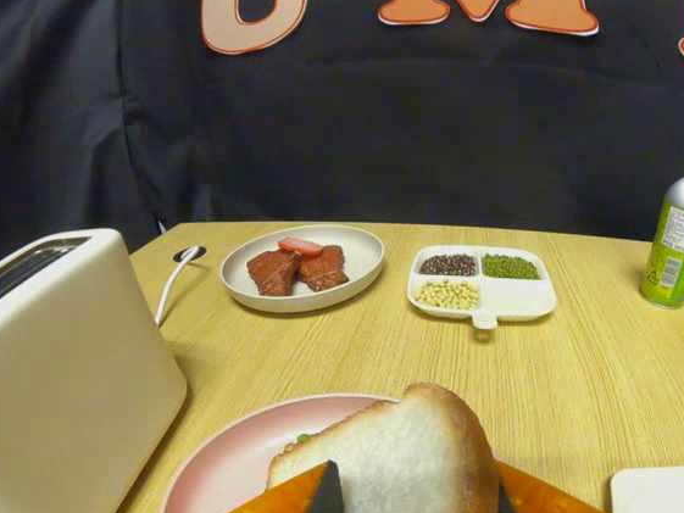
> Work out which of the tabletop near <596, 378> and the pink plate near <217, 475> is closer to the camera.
The pink plate.
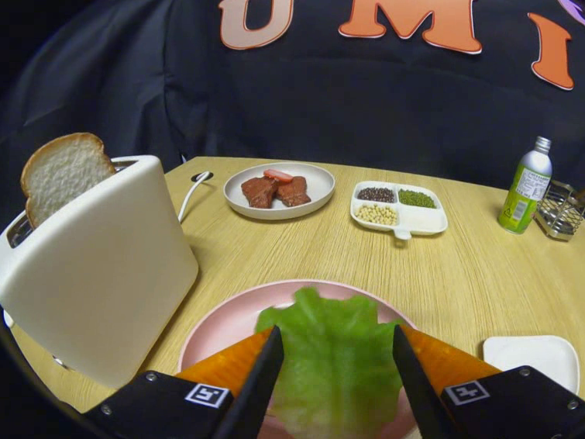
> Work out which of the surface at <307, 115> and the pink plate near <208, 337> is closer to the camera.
The pink plate near <208, 337>.
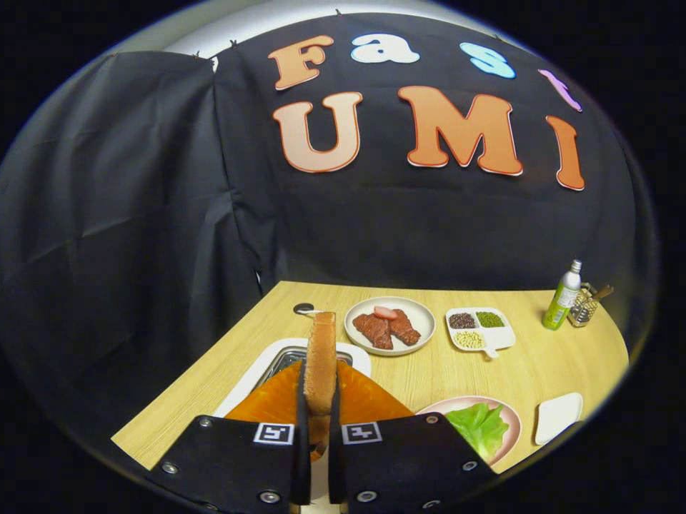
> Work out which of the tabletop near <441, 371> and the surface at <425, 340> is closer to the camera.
The tabletop near <441, 371>.
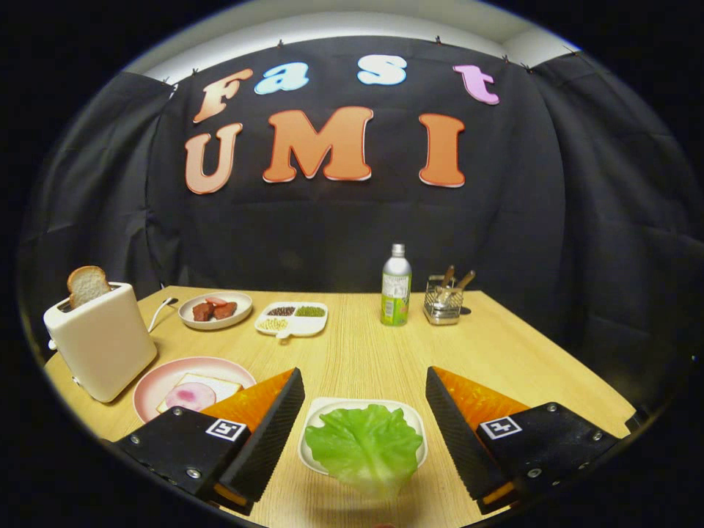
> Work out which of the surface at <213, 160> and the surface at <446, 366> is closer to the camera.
The surface at <446, 366>.
